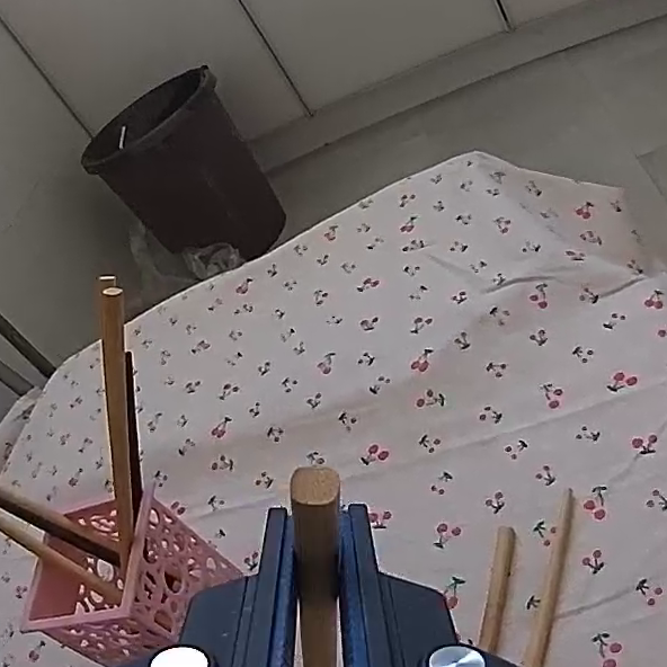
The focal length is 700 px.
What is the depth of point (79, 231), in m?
1.15
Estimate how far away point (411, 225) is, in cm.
53.8
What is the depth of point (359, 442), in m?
0.42
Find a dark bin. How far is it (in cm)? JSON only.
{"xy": [176, 158], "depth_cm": 100.4}
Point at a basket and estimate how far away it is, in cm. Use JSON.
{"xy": [170, 560], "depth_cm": 33.7}
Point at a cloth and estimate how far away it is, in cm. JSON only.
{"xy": [477, 341], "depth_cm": 42.4}
